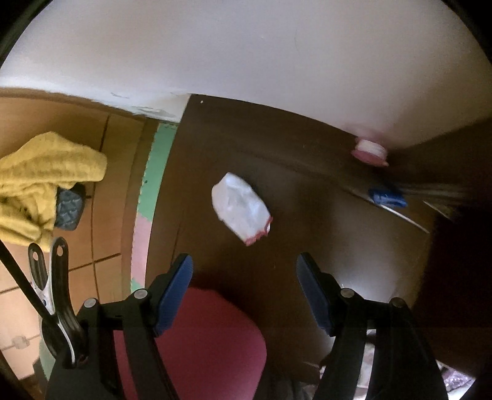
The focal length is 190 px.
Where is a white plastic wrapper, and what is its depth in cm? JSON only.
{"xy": [236, 204], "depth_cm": 21.5}
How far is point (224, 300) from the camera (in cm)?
24.3
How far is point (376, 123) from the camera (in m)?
0.121
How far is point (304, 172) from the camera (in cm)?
21.3
